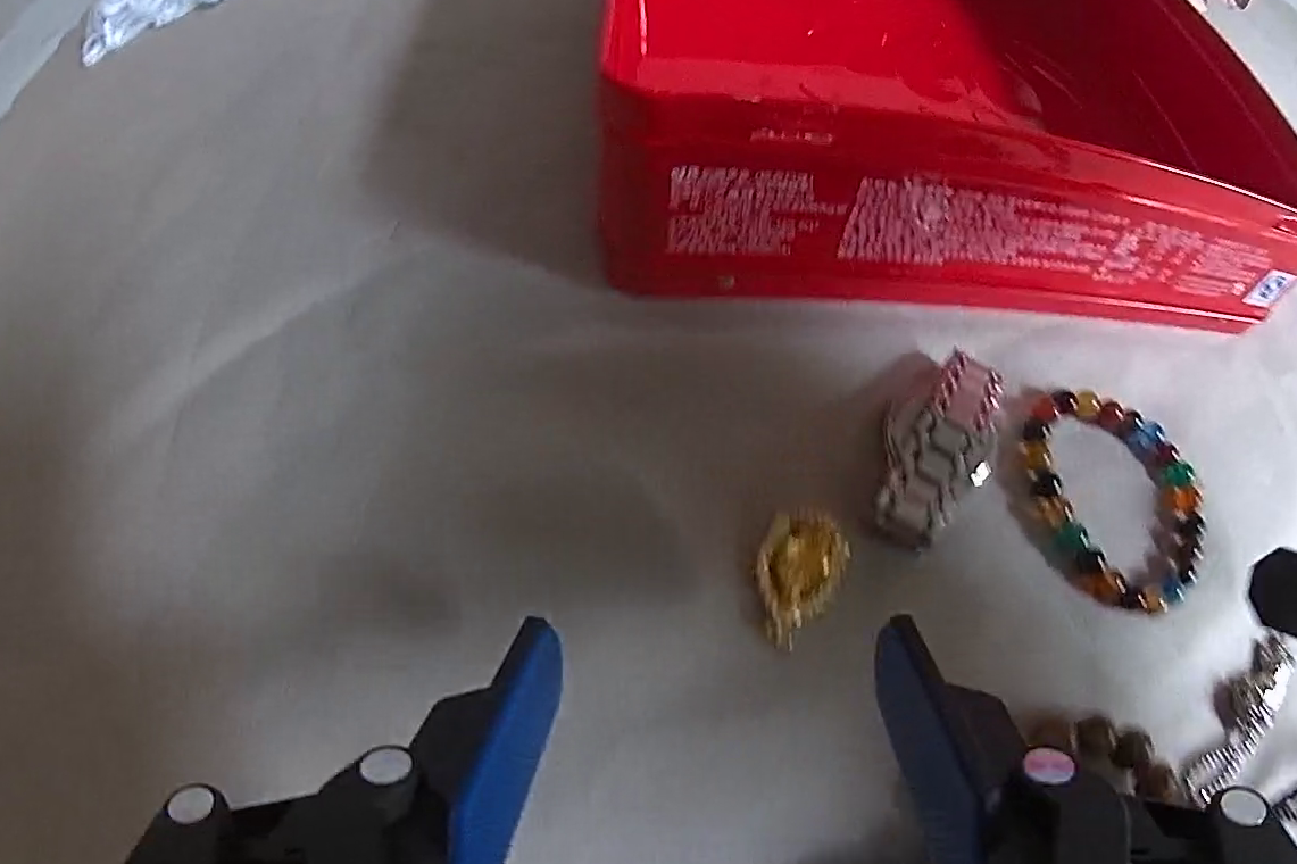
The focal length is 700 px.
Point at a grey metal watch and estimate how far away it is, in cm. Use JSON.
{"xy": [941, 432], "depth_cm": 16.5}
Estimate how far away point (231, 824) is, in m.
0.07
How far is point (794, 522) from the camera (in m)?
0.16
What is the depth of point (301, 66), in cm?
22.3
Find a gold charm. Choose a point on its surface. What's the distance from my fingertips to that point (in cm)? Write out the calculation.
Where the fingertips would meet: at (719, 648), depth ≈ 13.1 cm
Gold charm: at (803, 561), depth ≈ 15.6 cm
Forward = object depth - fingertip depth = 15.6 - 13.1 = 2.5 cm
Right of the fingertips ≈ 1.9 cm
Down from the fingertips ≈ -1.3 cm
Straight-line distance = √(forward² + right² + down²) = √(2.5² + 1.9² + (-1.3)²) = 3.4 cm
